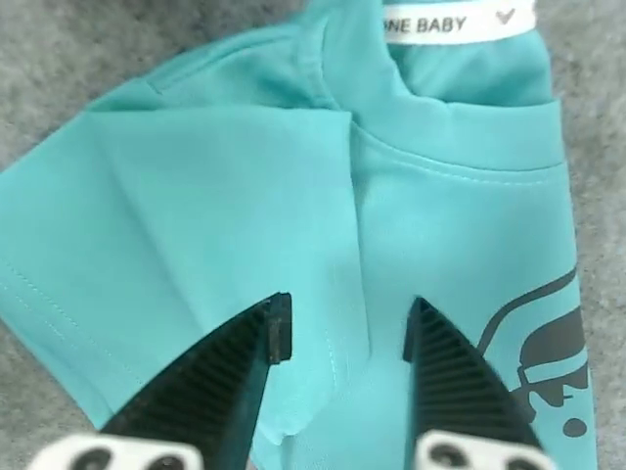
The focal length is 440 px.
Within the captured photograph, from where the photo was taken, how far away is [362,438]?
191 millimetres

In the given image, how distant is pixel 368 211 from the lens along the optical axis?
147 millimetres

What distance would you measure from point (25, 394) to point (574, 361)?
226 millimetres

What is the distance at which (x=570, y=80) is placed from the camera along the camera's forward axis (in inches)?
5.81

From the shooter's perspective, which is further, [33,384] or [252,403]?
[33,384]

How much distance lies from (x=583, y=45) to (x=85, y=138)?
0.17 meters

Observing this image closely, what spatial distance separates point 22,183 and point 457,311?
161 mm

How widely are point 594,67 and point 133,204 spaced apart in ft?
0.53

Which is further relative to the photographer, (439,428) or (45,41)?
(45,41)

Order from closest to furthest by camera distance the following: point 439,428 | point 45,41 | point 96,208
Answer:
1. point 439,428
2. point 45,41
3. point 96,208

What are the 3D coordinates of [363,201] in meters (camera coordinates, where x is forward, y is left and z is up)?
(0.146, -0.013, 0.011)

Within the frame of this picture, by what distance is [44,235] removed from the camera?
159 millimetres

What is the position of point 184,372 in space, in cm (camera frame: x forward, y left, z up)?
(9.5, 3.0, -2.9)

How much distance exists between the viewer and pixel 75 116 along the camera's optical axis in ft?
0.48

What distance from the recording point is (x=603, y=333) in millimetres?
186

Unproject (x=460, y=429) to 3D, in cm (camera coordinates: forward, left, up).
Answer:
(8.1, -2.5, -3.5)

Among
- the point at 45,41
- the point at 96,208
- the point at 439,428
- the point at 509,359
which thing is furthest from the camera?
the point at 509,359

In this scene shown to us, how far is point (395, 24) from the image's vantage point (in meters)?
0.12

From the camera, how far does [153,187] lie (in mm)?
142

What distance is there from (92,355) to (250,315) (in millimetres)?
99

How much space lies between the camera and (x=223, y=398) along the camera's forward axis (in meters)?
0.09

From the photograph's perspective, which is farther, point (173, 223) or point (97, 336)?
point (97, 336)

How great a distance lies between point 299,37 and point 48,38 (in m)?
0.08
